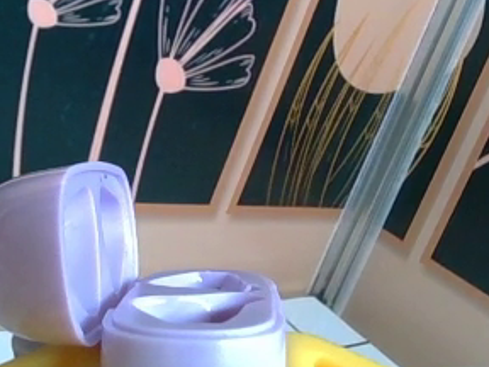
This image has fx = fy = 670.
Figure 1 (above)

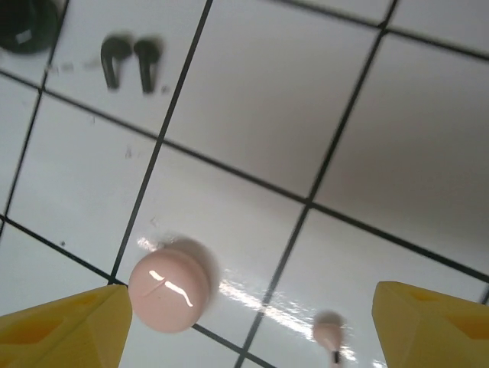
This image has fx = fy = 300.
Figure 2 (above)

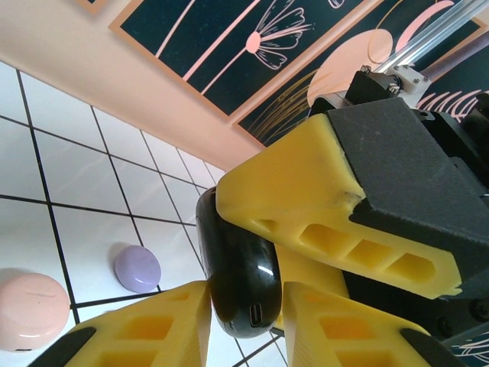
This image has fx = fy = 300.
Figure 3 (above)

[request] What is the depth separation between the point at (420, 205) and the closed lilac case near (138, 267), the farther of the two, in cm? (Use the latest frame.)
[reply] roughly 22.6 centimetres
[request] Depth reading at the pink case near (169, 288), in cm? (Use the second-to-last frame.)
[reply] roughly 17.3 centimetres
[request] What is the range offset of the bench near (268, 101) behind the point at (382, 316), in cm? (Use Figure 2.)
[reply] roughly 8.6 centimetres
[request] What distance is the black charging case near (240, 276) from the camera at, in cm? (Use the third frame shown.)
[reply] roughly 8.0 centimetres
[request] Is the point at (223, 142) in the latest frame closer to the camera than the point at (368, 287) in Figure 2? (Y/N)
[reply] N
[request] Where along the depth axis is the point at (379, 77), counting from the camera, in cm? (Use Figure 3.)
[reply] roughly 15.2 centimetres
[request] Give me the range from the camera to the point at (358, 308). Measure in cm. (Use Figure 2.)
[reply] roughly 16.6 centimetres
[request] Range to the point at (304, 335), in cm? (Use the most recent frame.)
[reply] roughly 6.5 centimetres
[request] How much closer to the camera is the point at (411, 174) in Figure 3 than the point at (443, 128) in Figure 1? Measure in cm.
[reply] 80.4 centimetres
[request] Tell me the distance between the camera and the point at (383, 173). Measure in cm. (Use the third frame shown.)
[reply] roughly 7.2 centimetres
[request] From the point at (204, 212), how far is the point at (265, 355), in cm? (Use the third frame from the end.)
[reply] roughly 67.4 centimetres
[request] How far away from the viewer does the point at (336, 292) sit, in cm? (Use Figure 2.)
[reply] roughly 16.8 centimetres
